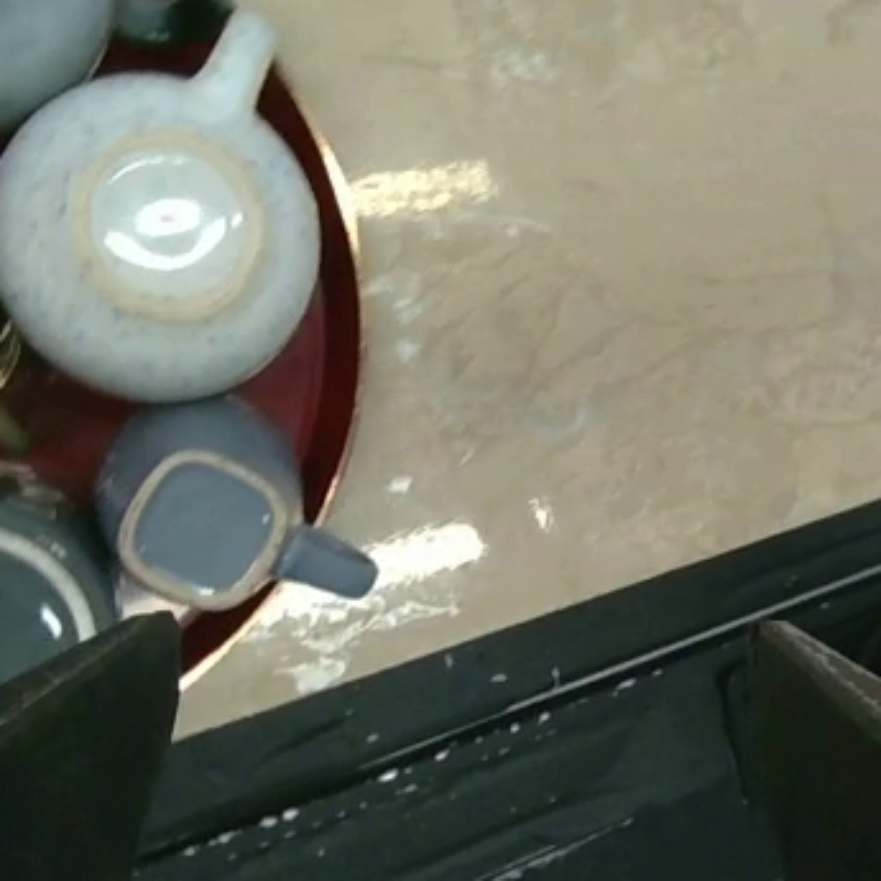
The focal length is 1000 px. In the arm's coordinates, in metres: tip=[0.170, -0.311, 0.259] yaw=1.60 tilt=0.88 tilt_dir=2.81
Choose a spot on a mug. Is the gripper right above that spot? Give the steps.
Mug: at (200, 504)
Where the gripper would land: (273, 551)
Offset right in the picture ≈ -0.021 m
Offset up in the picture ≈ 0.015 m
Picture right, in the arm's axes = (cos(yaw), sin(yaw)) = (cos(1.60), sin(1.60)) = (-0.029, 1.000)
Picture up, in the arm's axes = (-sin(yaw), cos(yaw)) = (-1.000, -0.029)
Move = offset right * picture right + offset up * picture up = -0.021 * (-0.029, 1.000) + 0.015 * (-1.000, -0.029) = (-0.014, -0.021) m
Target = tip + move = (0.170, -0.311) + (-0.014, -0.021) = (0.156, -0.332) m
Length of the move = sqrt((-0.014)^2 + (-0.021)^2) = 0.025 m
Lined up (within 0.02 m)? 0.025 >= 0.02, so no
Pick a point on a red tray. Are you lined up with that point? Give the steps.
Red tray: at (307, 389)
Where the gripper would land: (273, 551)
Offset right in the picture ≈ 0.028 m
Offset up in the picture ≈ 0.052 m
Picture right, in the arm's axes = (cos(yaw), sin(yaw)) = (cos(1.60), sin(1.60)) = (-0.029, 1.000)
Picture up, in the arm's axes = (-sin(yaw), cos(yaw)) = (-1.000, -0.029)
Move = offset right * picture right + offset up * picture up = 0.028 * (-0.029, 1.000) + 0.052 * (-1.000, -0.029) = (-0.053, 0.026) m
Target = tip + move = (0.170, -0.311) + (-0.053, 0.026) = (0.117, -0.285) m
Length of the move = sqrt((-0.053)^2 + 0.026^2) = 0.059 m
Lined up (within 0.02 m)? 0.059 >= 0.02, so no
